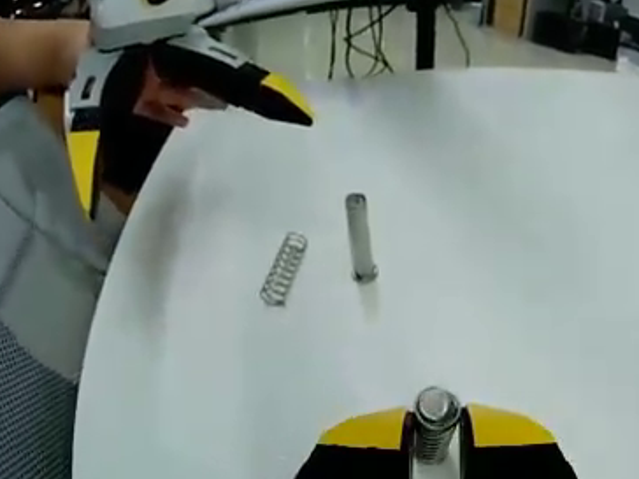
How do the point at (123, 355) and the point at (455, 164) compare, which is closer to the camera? The point at (123, 355).
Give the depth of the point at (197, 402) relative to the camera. 0.182 metres.
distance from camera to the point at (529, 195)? 0.270 metres.
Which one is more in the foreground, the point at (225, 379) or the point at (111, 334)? The point at (225, 379).
